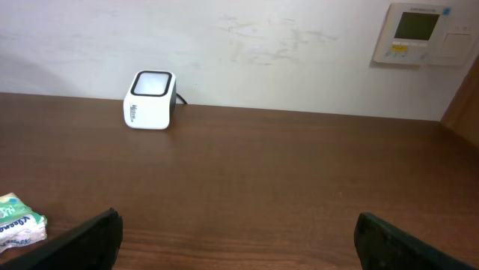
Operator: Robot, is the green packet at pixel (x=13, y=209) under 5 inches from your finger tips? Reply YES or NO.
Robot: NO
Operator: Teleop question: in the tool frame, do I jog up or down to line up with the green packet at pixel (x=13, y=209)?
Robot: down
